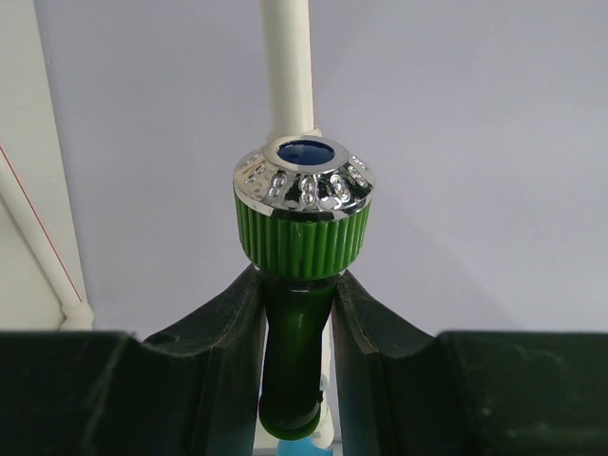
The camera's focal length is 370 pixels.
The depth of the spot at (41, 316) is 507 millimetres.
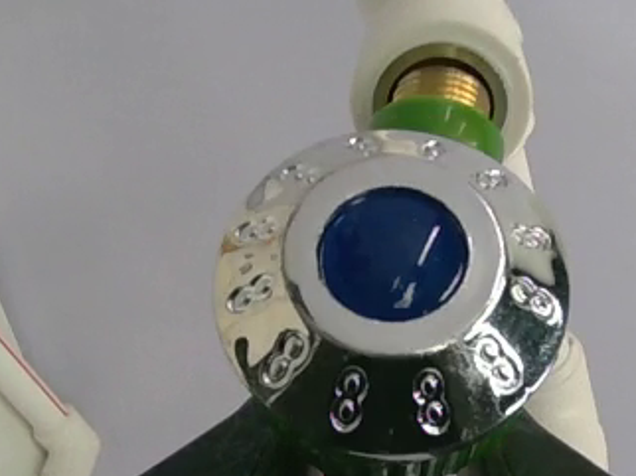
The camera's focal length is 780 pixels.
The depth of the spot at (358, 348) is 83 millimetres.
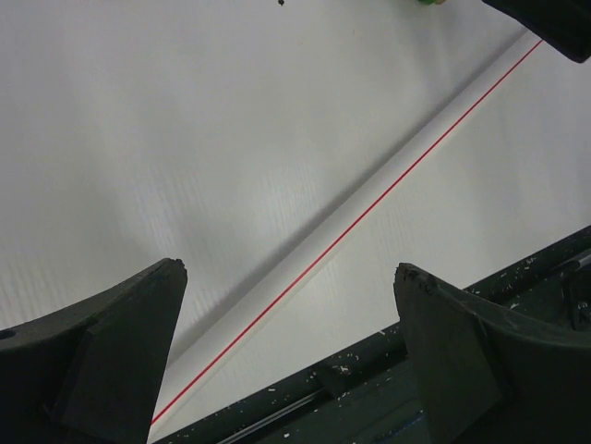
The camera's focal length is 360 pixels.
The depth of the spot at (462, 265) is 364 millimetres.
